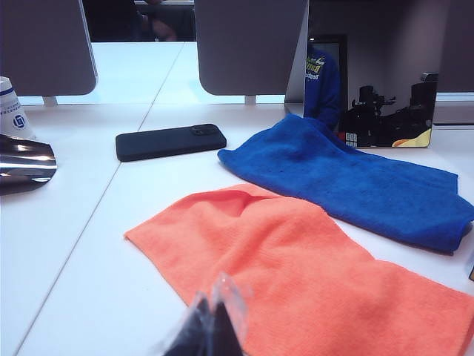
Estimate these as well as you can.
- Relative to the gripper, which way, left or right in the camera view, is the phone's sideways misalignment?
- left
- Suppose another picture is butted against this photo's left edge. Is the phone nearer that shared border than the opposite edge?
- yes
